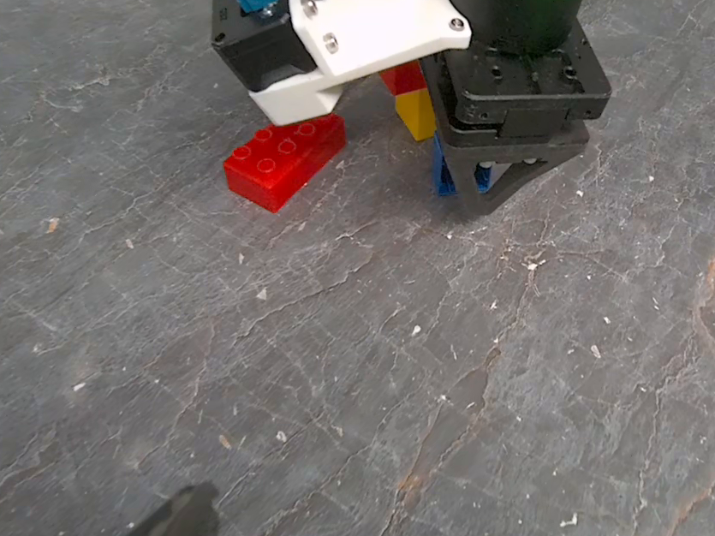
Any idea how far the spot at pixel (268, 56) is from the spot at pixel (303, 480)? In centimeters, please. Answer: Straight line: 15.5 centimeters.
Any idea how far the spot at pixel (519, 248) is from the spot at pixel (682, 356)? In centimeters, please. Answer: Straight line: 9.7 centimeters.
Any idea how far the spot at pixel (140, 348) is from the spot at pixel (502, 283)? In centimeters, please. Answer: Straight line: 16.7 centimeters.
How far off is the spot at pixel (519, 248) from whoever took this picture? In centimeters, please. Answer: Roughly 30.3 centimeters.
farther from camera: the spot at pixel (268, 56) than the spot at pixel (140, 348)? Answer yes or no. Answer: No
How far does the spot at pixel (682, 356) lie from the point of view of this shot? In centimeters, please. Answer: About 26.1 centimeters from the camera.
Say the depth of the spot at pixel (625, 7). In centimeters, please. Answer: That's 44.4 centimeters.
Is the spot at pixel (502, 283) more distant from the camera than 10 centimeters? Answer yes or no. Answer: Yes
